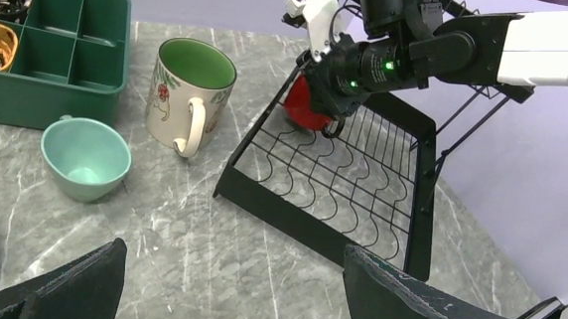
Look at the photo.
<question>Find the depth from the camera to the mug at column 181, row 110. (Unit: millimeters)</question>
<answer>485 mm</answer>
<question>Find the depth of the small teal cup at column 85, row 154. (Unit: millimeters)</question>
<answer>451 mm</answer>
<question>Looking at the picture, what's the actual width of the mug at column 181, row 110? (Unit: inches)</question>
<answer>3.7 in</answer>
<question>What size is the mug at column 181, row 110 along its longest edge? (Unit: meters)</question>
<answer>0.146 m</answer>
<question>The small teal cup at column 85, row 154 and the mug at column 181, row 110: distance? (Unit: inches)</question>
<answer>4.9 in</answer>
